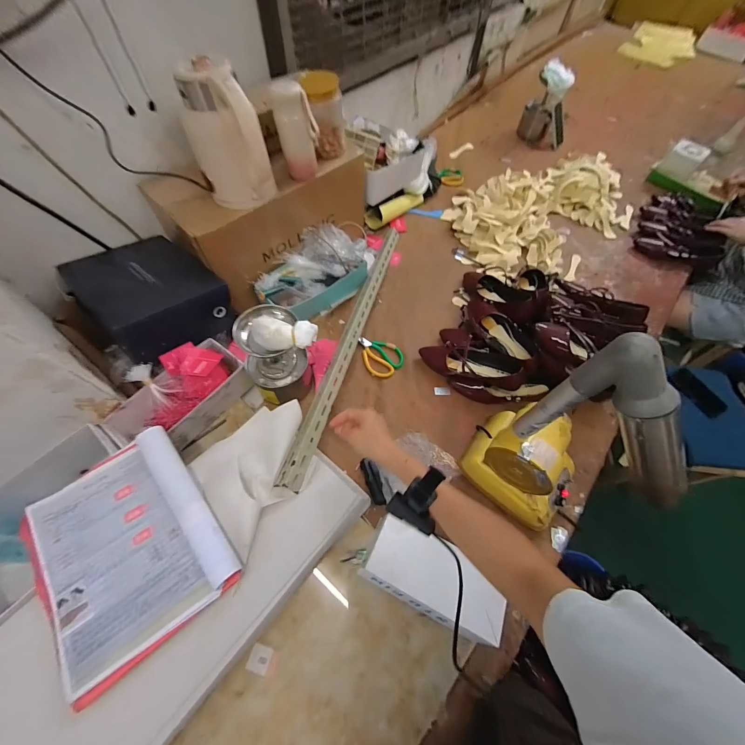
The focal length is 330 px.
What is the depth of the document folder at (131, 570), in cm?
52.3
